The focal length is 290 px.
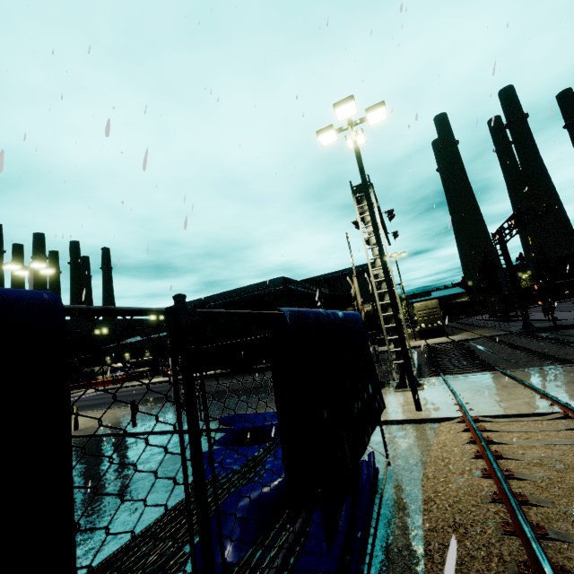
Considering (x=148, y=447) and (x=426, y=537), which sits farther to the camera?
(x=148, y=447)

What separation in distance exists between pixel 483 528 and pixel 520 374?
30.5ft

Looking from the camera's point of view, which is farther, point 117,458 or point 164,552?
point 117,458

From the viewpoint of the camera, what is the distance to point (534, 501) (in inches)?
154

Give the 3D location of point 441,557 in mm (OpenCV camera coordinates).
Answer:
(1845, 3224, 3422)

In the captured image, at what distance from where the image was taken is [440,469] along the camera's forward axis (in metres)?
5.37

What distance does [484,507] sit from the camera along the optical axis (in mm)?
4020

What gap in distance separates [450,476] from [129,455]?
9678 millimetres

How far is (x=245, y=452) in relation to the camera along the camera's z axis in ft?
25.9

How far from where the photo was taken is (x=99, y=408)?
2400 centimetres

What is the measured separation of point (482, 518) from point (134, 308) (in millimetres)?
5118

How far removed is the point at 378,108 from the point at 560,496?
34.4 feet

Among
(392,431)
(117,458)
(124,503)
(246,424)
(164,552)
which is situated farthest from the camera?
(117,458)

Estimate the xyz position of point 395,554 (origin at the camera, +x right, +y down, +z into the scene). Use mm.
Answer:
(1393, 3423, 3670)

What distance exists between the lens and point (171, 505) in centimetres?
588

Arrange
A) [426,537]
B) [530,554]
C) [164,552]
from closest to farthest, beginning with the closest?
[530,554] → [426,537] → [164,552]

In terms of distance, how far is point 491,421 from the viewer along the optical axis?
707 cm

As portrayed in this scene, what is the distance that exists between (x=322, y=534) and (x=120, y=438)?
11607 millimetres

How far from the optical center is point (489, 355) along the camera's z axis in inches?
659

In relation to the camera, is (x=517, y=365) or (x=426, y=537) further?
(x=517, y=365)

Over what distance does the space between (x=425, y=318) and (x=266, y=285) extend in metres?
19.5

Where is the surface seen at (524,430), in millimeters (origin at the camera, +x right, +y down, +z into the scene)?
(5214, 3144, 6309)

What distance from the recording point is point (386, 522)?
429 cm
